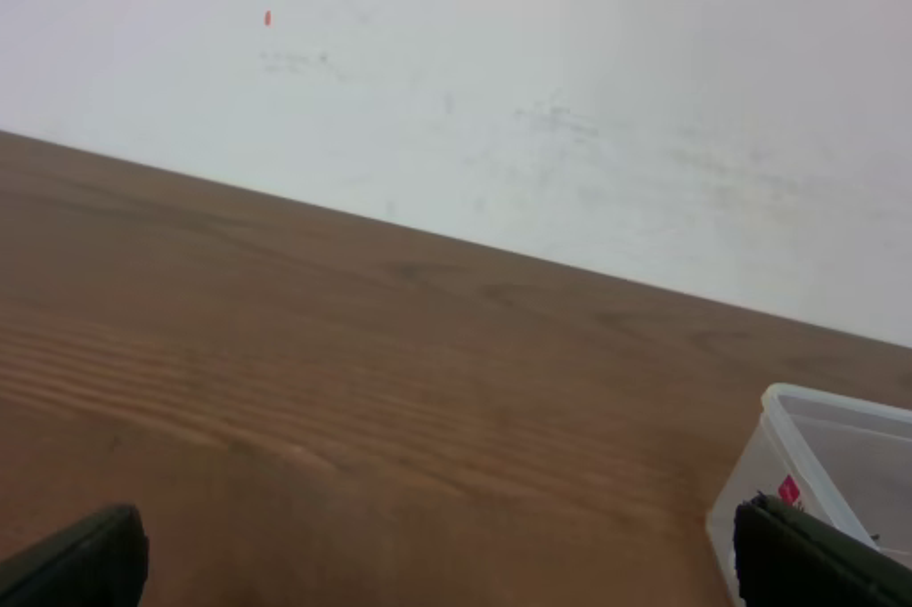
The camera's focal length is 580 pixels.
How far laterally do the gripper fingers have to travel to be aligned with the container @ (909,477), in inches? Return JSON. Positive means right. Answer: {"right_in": 10.6}
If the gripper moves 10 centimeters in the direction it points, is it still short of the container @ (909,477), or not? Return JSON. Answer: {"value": true}
